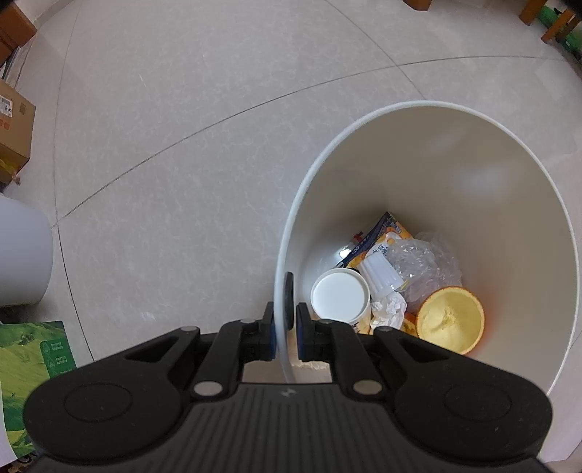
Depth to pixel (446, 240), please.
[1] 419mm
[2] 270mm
[2]
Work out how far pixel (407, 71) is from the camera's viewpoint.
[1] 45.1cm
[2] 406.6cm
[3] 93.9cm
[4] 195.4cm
[1]
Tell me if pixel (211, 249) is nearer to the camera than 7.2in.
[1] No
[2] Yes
[1]
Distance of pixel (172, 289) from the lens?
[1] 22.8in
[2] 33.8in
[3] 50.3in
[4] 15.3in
[4]
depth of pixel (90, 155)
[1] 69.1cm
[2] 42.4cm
[2]
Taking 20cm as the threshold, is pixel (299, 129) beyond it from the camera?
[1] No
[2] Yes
[2]
